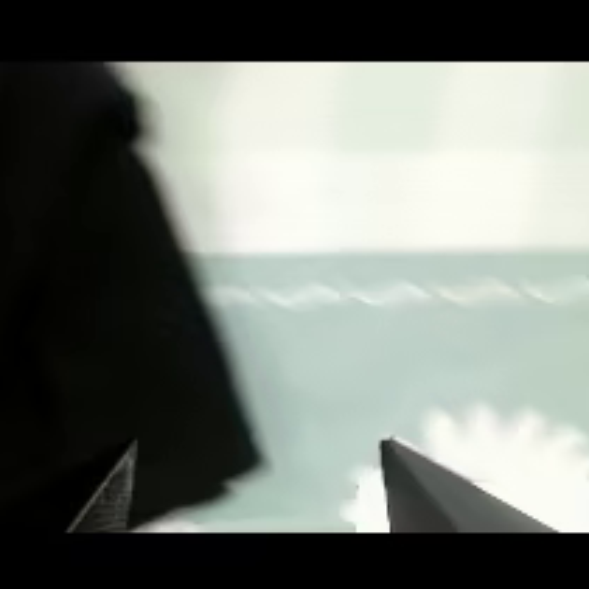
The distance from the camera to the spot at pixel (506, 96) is 26.5 cm.
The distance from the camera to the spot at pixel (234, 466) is 30.4 cm.
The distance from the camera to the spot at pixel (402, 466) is 17.4 cm.
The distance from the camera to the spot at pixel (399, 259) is 28.2 cm.
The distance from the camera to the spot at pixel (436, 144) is 26.9 cm.
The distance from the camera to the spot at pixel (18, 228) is 26.7 cm.
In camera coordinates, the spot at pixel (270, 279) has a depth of 28.1 cm.
